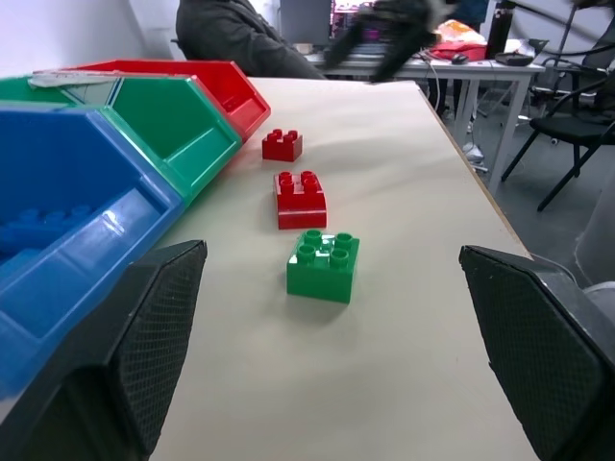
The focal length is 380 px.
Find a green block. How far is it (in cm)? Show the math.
Pixel: (322, 265)
Edges: (289, 259), (354, 270)
Apparent span = sqrt((354 - 289)**2 + (270 - 259)**2) = 66 px
True span ~ 3.2 cm
Distance from the camera = focal length * true span / apparent span = 380 * 3.2 / 66 = 18.4 cm
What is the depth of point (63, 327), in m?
0.127
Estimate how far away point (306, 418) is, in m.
0.134
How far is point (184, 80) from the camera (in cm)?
29.4
